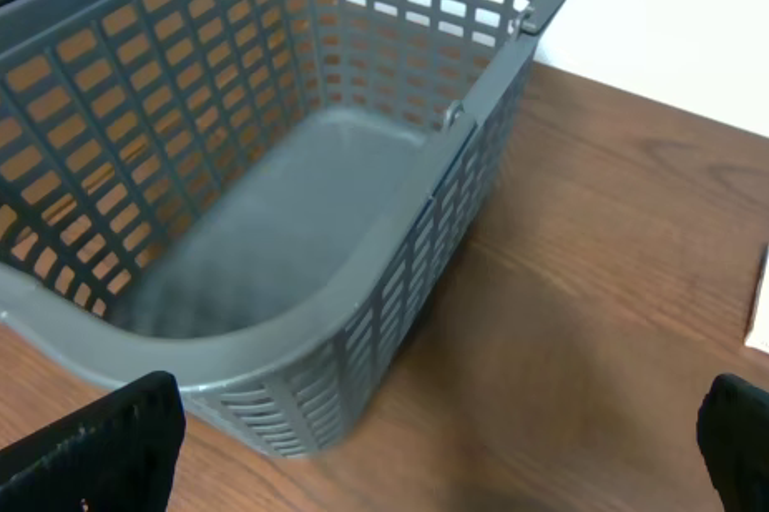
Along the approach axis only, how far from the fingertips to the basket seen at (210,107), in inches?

15.6

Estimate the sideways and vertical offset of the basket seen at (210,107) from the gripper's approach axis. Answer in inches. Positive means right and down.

[-8.0, 2.1]

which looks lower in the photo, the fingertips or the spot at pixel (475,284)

the fingertips

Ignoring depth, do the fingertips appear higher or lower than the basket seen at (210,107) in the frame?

lower

